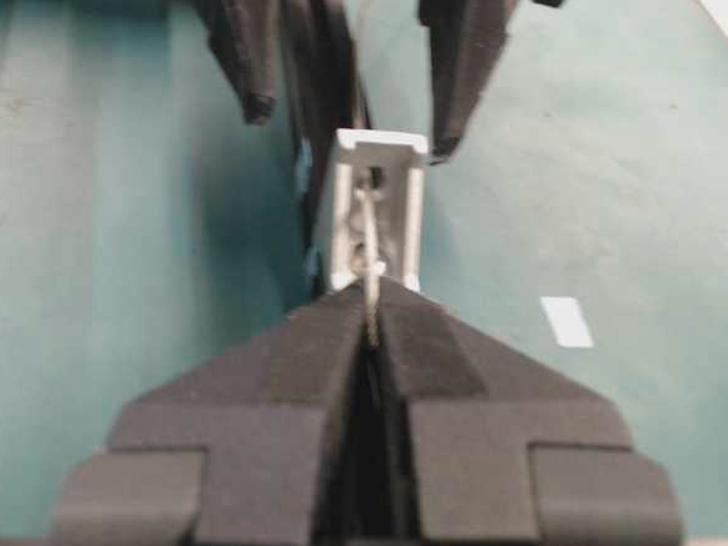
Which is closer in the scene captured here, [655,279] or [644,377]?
[644,377]

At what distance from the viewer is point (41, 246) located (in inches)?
8.25

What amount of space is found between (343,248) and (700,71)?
9.21 inches

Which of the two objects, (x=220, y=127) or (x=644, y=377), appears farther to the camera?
(x=220, y=127)

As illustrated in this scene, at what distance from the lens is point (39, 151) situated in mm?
232

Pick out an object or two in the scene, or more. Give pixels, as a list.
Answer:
- fitting [373, 215]

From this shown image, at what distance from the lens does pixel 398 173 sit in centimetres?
17.4

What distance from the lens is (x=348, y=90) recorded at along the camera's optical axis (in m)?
0.22

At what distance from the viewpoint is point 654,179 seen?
28.0 cm

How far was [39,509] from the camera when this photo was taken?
0.301ft

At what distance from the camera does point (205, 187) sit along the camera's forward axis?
9.27 inches

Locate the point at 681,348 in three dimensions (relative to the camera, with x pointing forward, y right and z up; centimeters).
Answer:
(23.0, 9.2, -2.2)

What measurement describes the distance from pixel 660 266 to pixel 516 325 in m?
0.13

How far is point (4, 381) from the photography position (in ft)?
0.35

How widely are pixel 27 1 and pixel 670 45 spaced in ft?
0.86

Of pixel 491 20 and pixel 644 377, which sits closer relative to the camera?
pixel 644 377

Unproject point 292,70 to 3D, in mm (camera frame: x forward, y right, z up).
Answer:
(234, -21, 60)

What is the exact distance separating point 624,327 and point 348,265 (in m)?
0.10
